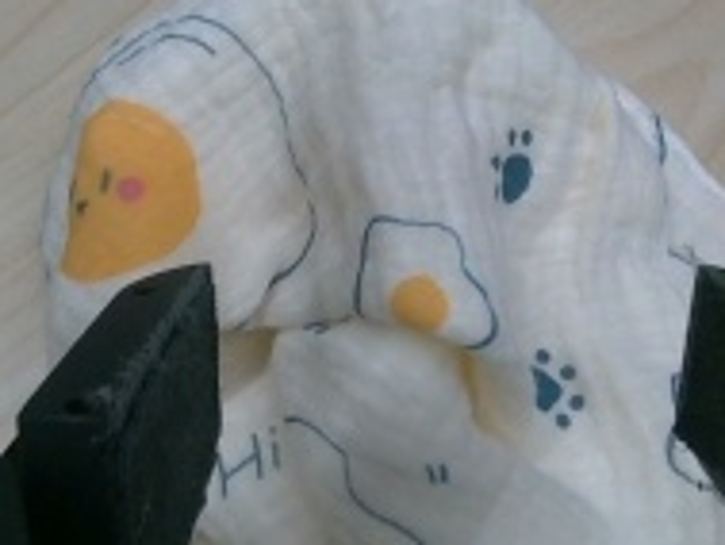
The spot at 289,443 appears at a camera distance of 16.4 cm.
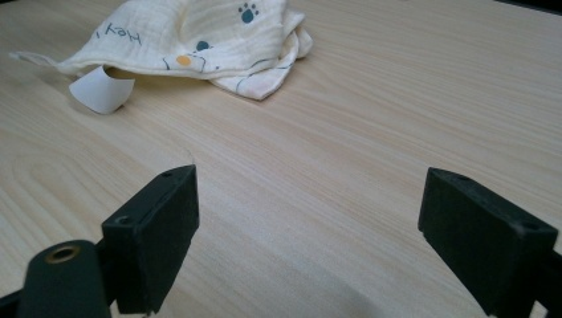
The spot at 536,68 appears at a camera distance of 27.1 cm.
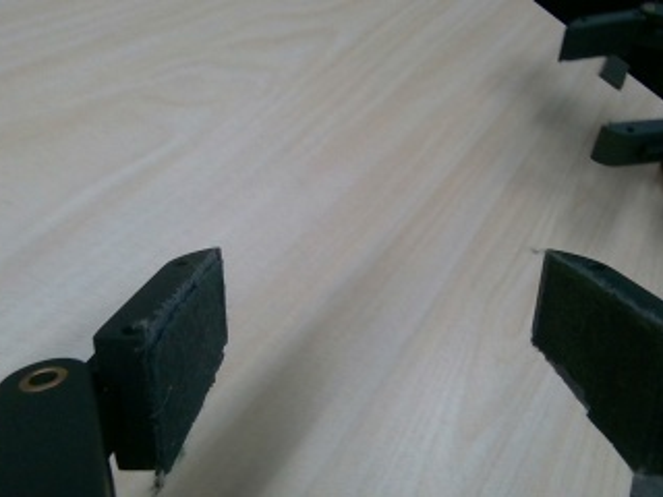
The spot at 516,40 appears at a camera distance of 33.4 cm.
